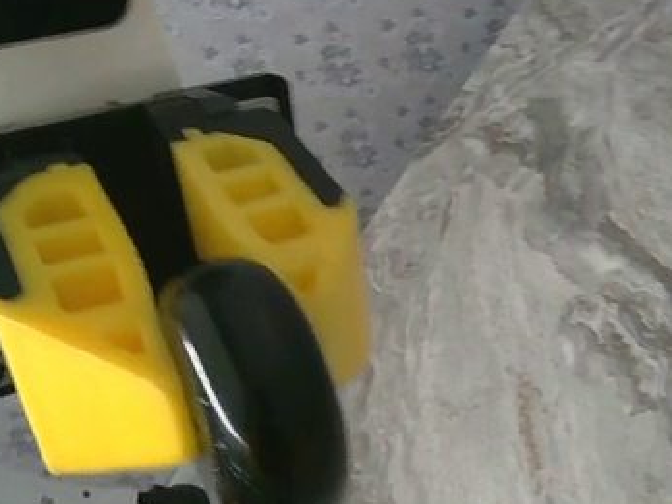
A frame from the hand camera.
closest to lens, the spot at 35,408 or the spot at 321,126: The spot at 35,408.
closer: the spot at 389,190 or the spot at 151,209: The spot at 151,209.
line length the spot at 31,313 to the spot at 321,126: 66.6 cm.
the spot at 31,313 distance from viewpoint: 12.1 cm.
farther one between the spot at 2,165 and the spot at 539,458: The spot at 539,458.
